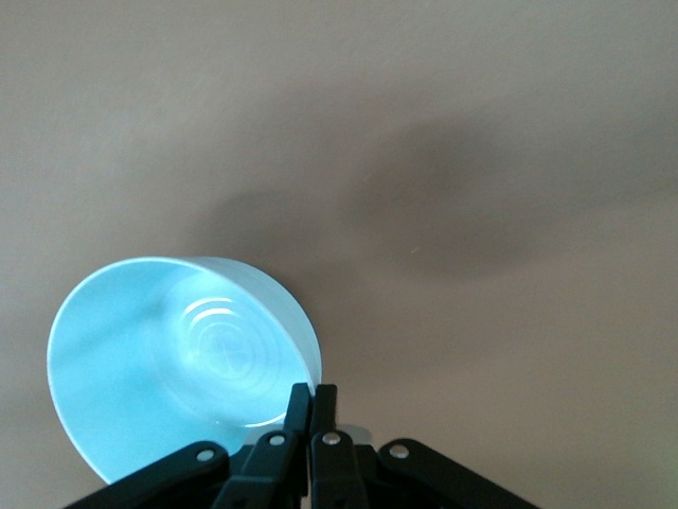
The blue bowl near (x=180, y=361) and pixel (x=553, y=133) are 0.26 m apart.
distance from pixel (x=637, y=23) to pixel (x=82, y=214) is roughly 0.41 m
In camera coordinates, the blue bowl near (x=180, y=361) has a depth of 0.23 m.
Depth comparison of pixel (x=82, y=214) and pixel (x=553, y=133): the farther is pixel (x=82, y=214).
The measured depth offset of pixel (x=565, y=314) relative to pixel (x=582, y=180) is 0.04 m.
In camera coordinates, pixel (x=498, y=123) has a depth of 0.26 m.
